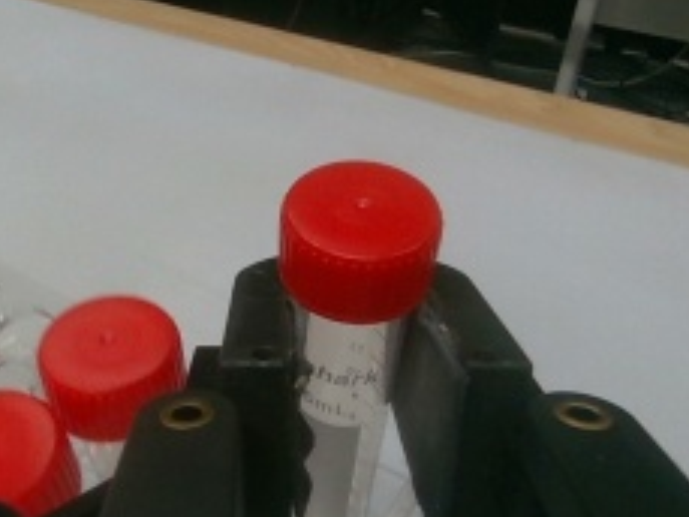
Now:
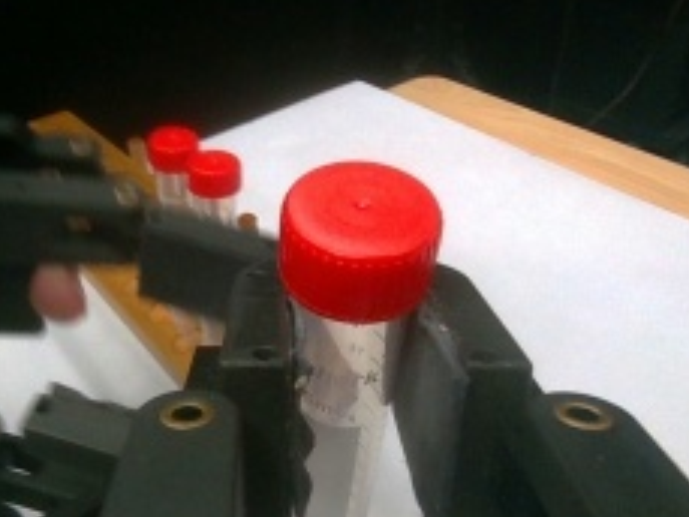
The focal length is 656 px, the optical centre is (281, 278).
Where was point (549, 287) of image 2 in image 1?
[81, 99]
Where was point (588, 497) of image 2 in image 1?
on the gripper
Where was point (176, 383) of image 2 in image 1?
out of view
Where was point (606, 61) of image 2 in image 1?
out of view
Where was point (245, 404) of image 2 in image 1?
on the gripper
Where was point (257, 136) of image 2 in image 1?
out of view
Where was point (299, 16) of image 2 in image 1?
out of view
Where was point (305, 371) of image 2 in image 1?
moved
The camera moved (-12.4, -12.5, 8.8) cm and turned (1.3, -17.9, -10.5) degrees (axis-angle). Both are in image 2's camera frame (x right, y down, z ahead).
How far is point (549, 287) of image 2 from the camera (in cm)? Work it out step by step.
In image 1: (81, 99)
Lens distortion: small
Corrected for the turn = (81, 99) rotated by (-1.3, 17.9, 10.5) degrees = (324, 107)
Parallax in x = 324 − 549 = -225 px
Pixels from centre = 324 − 281 = 43 px
Depth = (focal length × move right − pixels from centre × move ahead) ÷ parallax = (656 × (-12.4) − 43 × 8.8) ÷ (-225) = (-8134.4 − 378.4) ÷ (-225) = -8512.8 ÷ (-225) = 37.8 cm
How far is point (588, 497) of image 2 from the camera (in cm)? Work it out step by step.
In image 1: it moves with the camera, so can't triangulate
Depth by eye ≈ 5.6 cm
